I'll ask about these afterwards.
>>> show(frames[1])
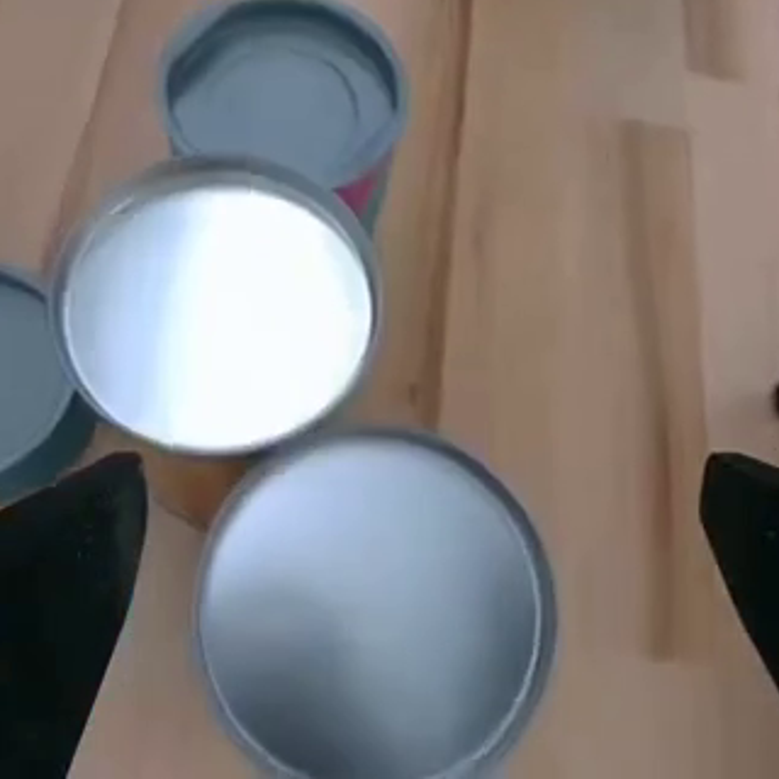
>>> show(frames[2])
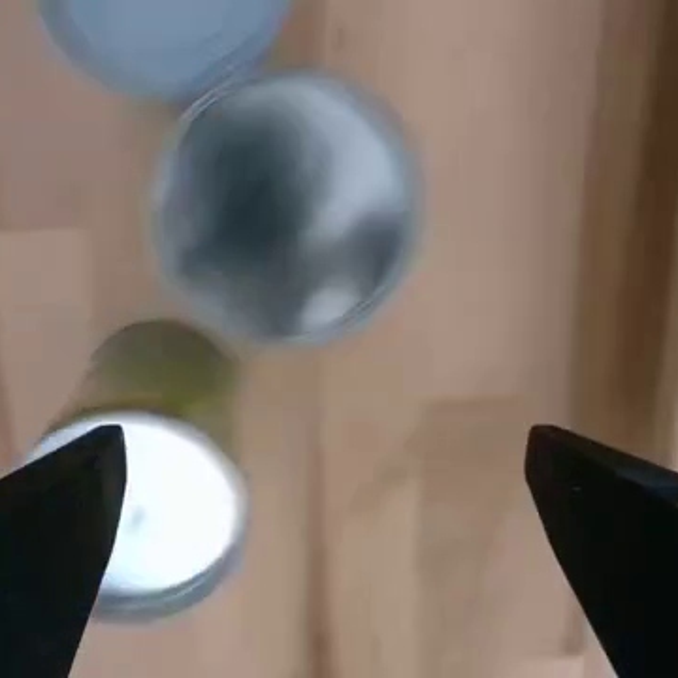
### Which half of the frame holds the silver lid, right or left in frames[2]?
Left

